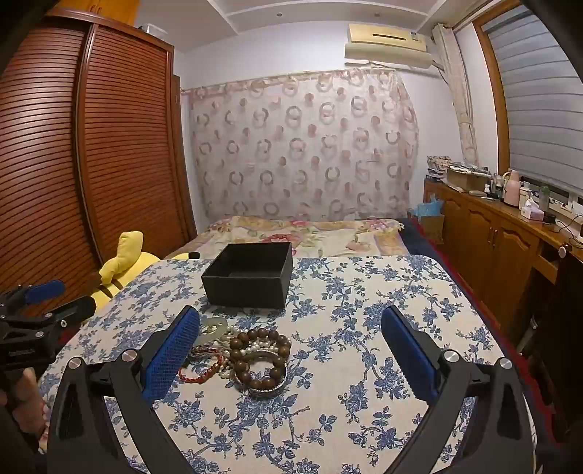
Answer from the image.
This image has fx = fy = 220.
Q: Give the depth of the spot at pixel (377, 117) relative to the camera. I need it in metres. Use a full sentence.
A: The camera is separated from the spot at pixel (377, 117) by 1.78 m.
Q: Give the depth of the spot at pixel (331, 236) relative to the camera. I need it in metres. Use a full sentence.
A: The camera is separated from the spot at pixel (331, 236) by 1.32 m.
Q: Give the depth of the spot at pixel (191, 231) relative to the camera. I need it in metres. Use a full sentence.
A: The camera is separated from the spot at pixel (191, 231) by 1.58 m.
Q: Give the depth of the spot at pixel (240, 219) relative to the camera. I need it in metres. Use a full sentence.
A: The camera is separated from the spot at pixel (240, 219) by 1.60 m.
Q: Give the depth of the spot at pixel (307, 397) relative to the camera. I need it in metres. Use a full sentence.
A: The camera is separated from the spot at pixel (307, 397) by 0.19 m.
Q: Give the depth of the spot at pixel (442, 272) relative to the camera. I need it in metres. Use a full sentence.
A: The camera is separated from the spot at pixel (442, 272) by 0.37 m.
Q: The spot at pixel (237, 156) is how far from the camera in metres? Use a full sentence.
A: The spot at pixel (237, 156) is at a depth of 2.12 m.
Q: distance from the spot at pixel (331, 236) to the spot at pixel (442, 272) in metres? Use a full sentence.
A: A string stretched from the spot at pixel (331, 236) to the spot at pixel (442, 272) would measure 0.96 m.
